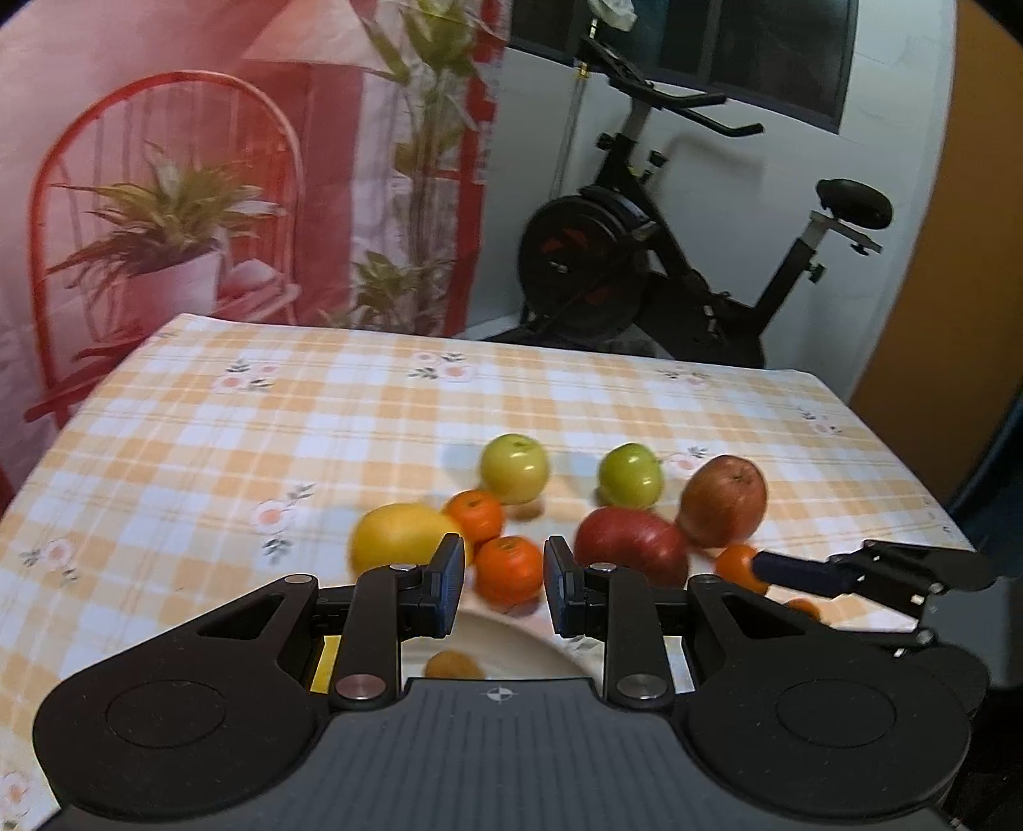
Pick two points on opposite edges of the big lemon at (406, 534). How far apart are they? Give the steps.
Real span ≈ 5.6 cm
Edge pixels: (349, 542), (458, 527)
Apparent span = sqrt((458 - 349)^2 + (542 - 527)^2) = 110 px
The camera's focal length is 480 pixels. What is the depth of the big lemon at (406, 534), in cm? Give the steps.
Depth = focal length * real span / apparent span = 480 * 5.6 / 110 = 24.4 cm
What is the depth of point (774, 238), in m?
1.18
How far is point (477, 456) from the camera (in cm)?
35.9
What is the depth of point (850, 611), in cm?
26.5
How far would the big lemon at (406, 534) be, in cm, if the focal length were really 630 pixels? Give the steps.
Depth = focal length * real span / apparent span = 630 * 5.6 / 110 = 32.1 cm
